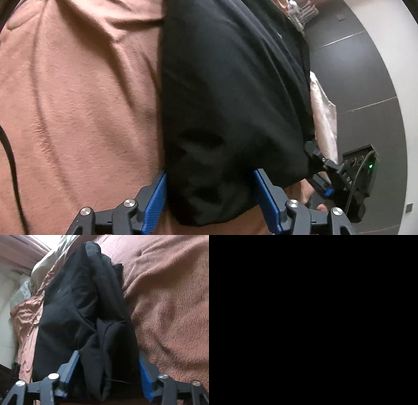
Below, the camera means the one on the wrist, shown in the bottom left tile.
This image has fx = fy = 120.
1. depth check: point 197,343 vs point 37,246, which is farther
Probably point 37,246.
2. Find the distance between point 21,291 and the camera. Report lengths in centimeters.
Point 21,291 sits about 109.7cm away.
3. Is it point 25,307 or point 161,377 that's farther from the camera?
I think point 25,307.
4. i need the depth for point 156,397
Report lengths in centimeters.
The camera is 6.2cm from point 156,397.
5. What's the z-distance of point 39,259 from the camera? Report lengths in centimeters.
132.3cm.
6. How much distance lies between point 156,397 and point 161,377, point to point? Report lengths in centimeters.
Somewhere around 1.5cm.
